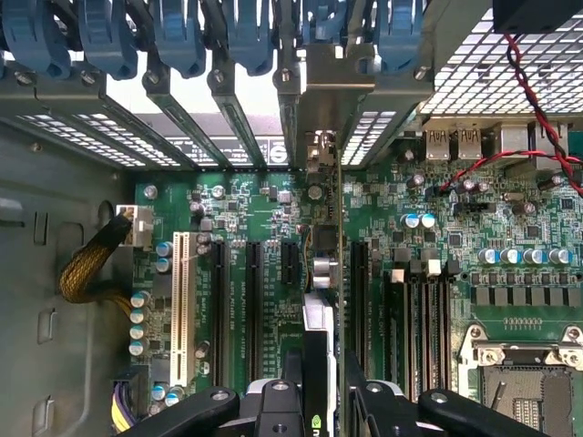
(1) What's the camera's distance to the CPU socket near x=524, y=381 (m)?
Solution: 0.203 meters
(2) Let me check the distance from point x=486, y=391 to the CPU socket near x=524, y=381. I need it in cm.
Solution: 2.2 centimeters
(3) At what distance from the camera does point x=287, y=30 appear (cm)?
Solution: 10.4 centimeters
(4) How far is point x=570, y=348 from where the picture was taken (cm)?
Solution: 20.3 centimeters
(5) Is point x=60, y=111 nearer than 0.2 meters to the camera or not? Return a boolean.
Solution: True
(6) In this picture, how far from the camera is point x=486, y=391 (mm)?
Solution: 203 millimeters
